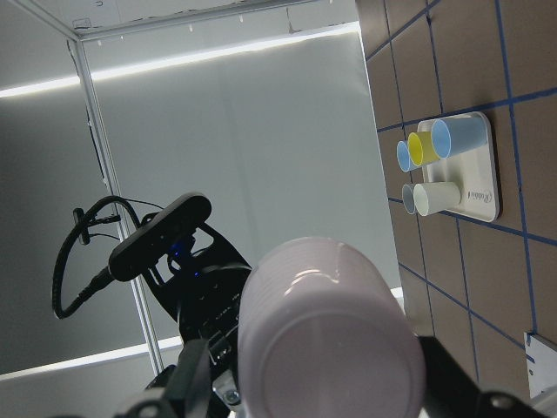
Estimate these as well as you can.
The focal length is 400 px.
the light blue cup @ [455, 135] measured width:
6.6 cm
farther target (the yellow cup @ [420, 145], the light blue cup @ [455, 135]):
the yellow cup
